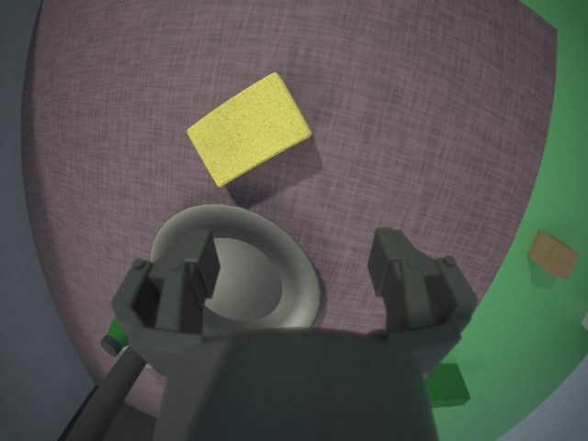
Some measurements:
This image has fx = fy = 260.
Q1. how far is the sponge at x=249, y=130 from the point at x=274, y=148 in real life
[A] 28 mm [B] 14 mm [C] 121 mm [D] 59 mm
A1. A

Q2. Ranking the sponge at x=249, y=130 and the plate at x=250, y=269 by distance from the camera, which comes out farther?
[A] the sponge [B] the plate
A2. B

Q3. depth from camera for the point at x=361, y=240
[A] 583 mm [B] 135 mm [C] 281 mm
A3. C

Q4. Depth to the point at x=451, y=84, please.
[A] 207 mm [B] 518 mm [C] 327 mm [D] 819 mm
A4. A

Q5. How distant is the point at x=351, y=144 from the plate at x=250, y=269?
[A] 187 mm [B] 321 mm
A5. A

